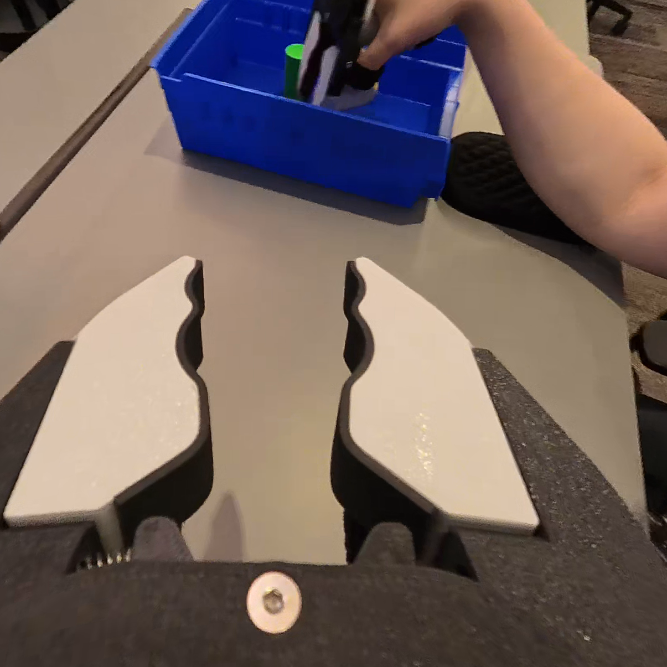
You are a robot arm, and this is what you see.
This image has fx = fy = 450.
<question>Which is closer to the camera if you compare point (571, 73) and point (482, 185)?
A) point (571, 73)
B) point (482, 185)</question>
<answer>A) point (571, 73)</answer>
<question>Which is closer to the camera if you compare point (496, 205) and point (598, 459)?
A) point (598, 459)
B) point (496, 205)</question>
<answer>A) point (598, 459)</answer>
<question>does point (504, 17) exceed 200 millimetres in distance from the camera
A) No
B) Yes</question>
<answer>B) Yes</answer>
